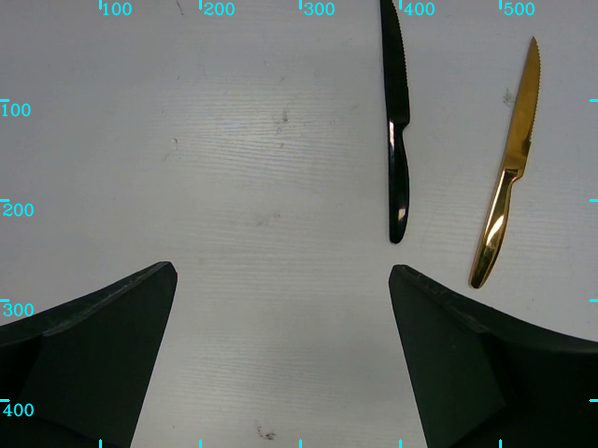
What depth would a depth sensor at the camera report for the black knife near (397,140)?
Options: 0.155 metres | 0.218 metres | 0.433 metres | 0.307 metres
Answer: 0.307 metres
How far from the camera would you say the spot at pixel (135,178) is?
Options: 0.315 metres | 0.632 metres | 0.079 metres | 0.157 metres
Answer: 0.315 metres
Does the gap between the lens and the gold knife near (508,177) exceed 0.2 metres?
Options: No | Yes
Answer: Yes
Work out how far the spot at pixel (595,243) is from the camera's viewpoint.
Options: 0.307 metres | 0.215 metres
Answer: 0.307 metres
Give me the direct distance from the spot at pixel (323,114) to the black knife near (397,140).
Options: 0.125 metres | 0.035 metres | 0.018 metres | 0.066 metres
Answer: 0.066 metres
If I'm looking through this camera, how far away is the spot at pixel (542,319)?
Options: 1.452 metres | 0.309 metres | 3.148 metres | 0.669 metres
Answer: 0.309 metres
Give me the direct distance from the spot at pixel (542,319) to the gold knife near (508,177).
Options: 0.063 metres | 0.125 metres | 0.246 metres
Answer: 0.125 metres
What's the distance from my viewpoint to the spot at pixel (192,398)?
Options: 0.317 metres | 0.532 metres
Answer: 0.317 metres
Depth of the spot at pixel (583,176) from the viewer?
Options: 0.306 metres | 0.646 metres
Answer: 0.306 metres
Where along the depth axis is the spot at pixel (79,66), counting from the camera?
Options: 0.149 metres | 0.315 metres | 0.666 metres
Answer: 0.315 metres
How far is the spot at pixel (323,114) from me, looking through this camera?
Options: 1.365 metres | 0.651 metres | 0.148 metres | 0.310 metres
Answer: 0.310 metres
